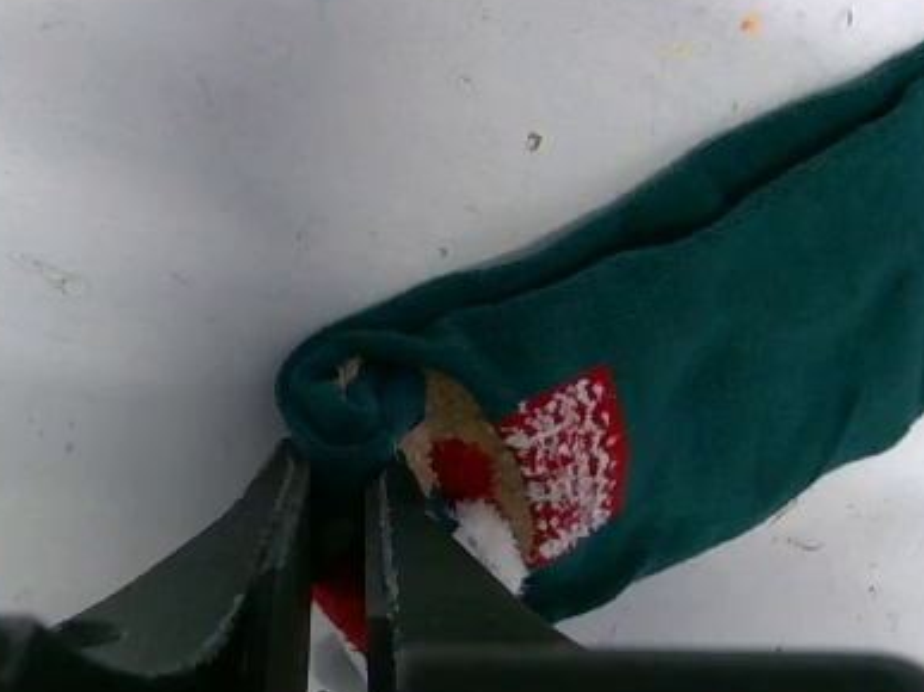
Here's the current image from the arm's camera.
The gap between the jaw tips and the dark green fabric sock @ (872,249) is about 109 millimetres.
